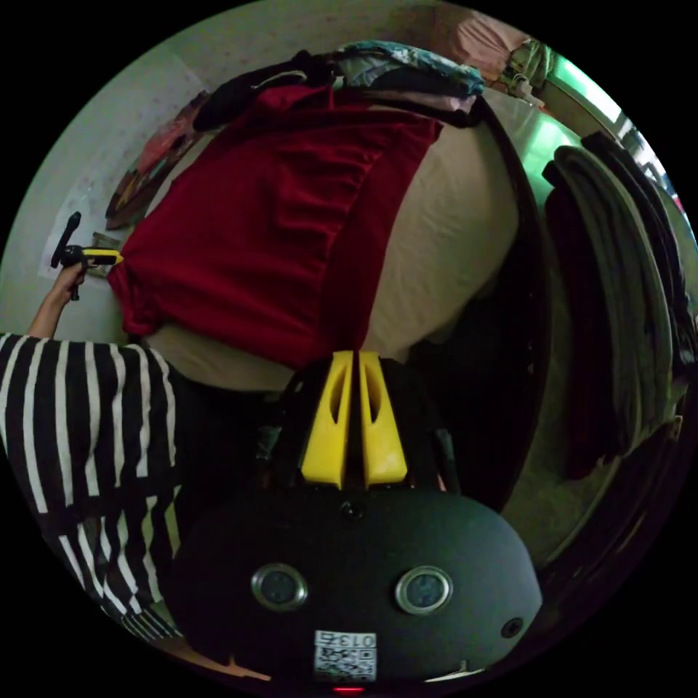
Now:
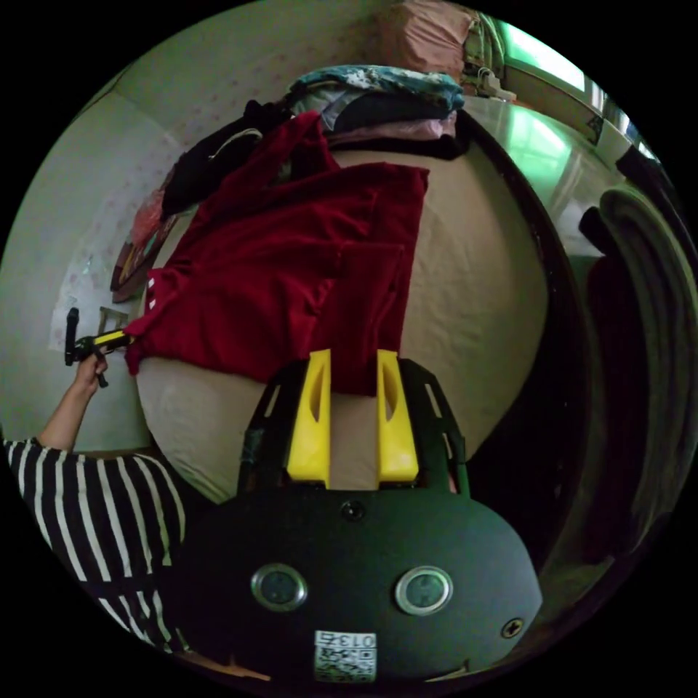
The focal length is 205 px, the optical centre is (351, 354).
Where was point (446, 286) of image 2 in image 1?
[438, 196]
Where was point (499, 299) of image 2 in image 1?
[478, 213]
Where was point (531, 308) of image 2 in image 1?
[503, 227]
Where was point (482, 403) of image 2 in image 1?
[459, 276]
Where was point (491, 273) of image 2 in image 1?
[475, 198]
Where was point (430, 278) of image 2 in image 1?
[427, 189]
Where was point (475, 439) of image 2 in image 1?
[454, 303]
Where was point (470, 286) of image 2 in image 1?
[457, 201]
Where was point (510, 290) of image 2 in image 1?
[487, 211]
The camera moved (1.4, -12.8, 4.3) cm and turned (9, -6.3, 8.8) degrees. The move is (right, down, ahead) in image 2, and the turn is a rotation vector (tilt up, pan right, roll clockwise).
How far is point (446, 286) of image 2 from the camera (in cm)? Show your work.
In image 1: (438, 196)
Lens distortion: too large to triangulate
Estimated depth ≈ 19.7 cm
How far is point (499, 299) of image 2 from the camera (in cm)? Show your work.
In image 1: (478, 213)
Lens distortion: too large to triangulate
Estimated depth ≈ 18.1 cm
